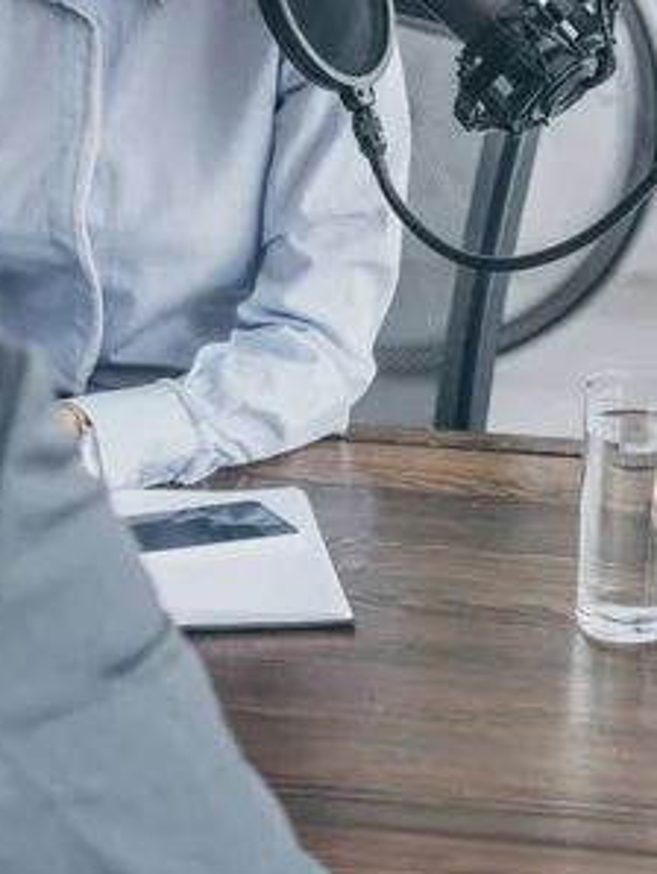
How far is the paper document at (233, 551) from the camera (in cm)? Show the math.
Edges: (114, 494), (352, 625)
Actual span ≈ 15.2 cm
Span in pixels = √((352 - 114)² + (625 - 494)²) = 272 px
Focal length ≈ 2320 px
Depth = focal length × actual span / span in pixels = 2320 × 15.2 / 272 = 129.6 cm
